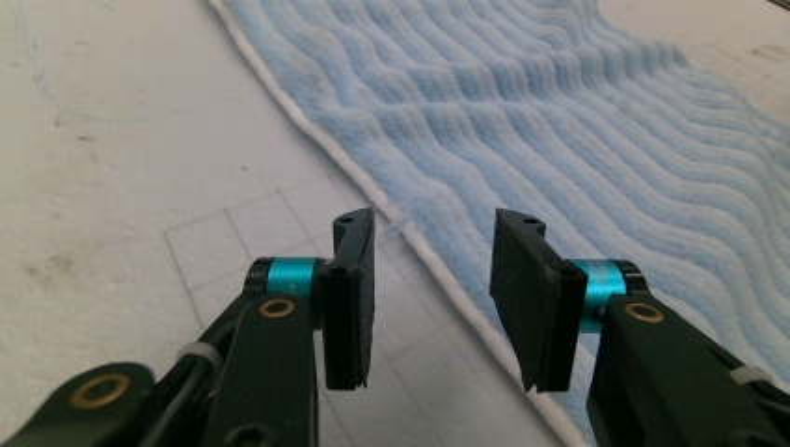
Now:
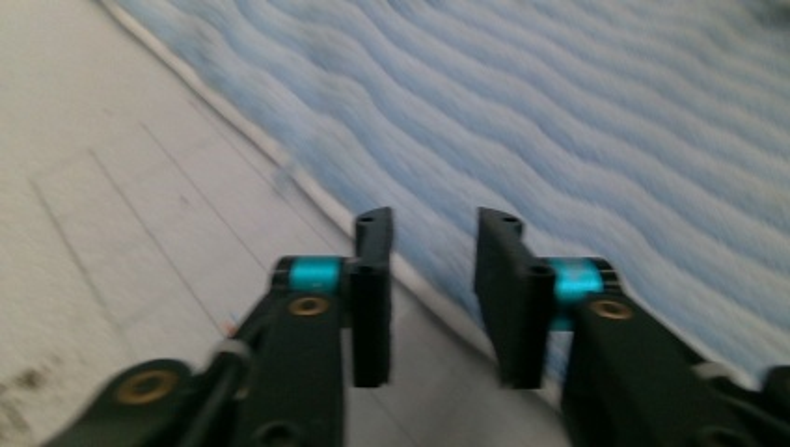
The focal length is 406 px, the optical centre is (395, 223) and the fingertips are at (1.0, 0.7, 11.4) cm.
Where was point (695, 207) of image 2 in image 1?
out of view
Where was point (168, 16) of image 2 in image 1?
[284, 56]
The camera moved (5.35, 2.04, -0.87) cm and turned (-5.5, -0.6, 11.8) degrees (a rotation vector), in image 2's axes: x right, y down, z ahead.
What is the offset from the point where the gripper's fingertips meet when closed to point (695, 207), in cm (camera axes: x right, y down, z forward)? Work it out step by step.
In image 1: out of view, so can't triangulate
Estimated depth ≈ 14.3 cm
Right of the camera = (x - centre x) · depth / focal length = (695 - 395) · 14.3 / 406 = 10.6 cm
Down from the camera = (y - centre y) · depth / focal length = (207 - 223) · 14.3 / 406 = -0.6 cm
Offset = (right, down, depth) - fingertips = (10.6, -0.6, 14.3) - (1.0, 0.7, 11.4) = (9.6, -1.3, 2.9) cm
Is that point where the fingertips would close? no
